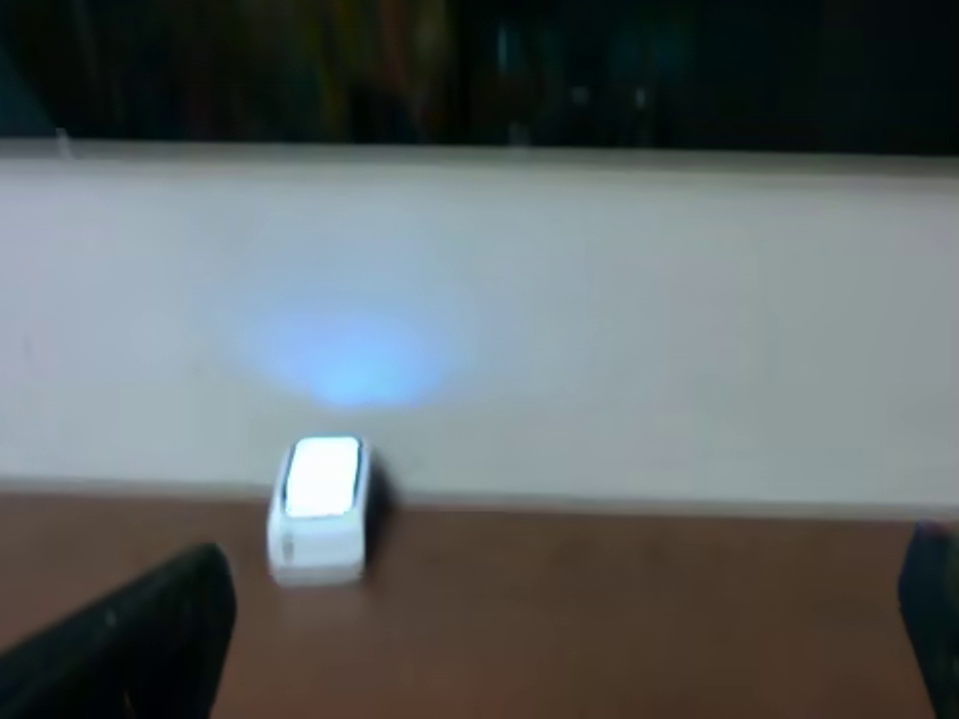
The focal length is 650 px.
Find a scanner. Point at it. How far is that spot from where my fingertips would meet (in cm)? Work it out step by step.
Where the fingertips would meet: at (560, 594), depth: about 9.5 cm
Scanner: at (320, 512), depth: about 60.0 cm
Ahead = object depth - fingertip depth = 60.0 - 9.5 = 50.5 cm
Right of the fingertips: about -22.3 cm
Down from the fingertips: about 10.9 cm
Total distance = sqrt(ahead^2 + right^2 + down^2) = sqrt(50.5^2 + (-22.3)^2 + 10.9^2) = 56.3 cm
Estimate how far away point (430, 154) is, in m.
0.61
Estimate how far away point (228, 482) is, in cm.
75.8
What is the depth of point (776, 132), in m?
0.60
